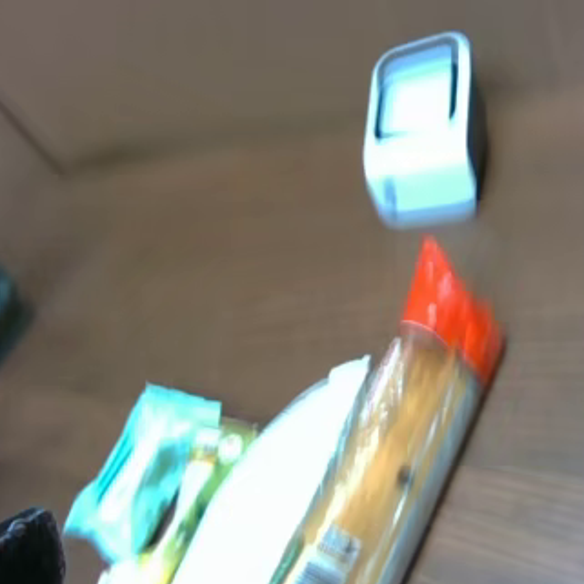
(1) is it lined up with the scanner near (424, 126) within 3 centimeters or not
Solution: No.
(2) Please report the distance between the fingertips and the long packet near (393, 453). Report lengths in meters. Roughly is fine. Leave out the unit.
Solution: 0.23
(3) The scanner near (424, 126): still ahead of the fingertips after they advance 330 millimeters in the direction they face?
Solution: Yes.
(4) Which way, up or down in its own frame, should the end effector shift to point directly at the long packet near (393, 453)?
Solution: down
